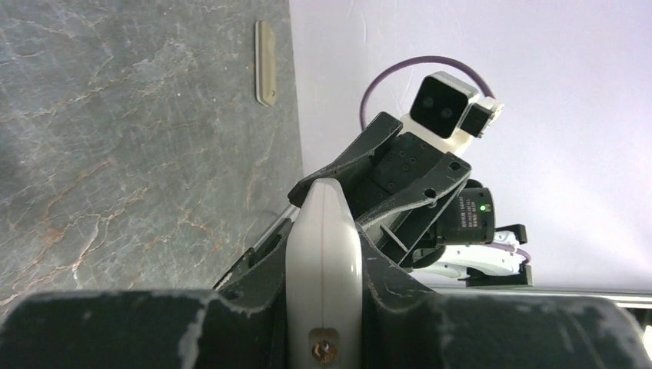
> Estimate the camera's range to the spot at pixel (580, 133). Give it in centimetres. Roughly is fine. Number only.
74
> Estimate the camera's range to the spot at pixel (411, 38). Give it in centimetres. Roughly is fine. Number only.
75
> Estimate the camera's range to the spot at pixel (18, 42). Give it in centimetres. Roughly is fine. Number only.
19
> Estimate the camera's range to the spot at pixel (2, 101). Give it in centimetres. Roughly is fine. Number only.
18
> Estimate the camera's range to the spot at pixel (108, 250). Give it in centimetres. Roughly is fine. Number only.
25
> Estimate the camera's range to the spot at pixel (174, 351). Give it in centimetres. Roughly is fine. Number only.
4
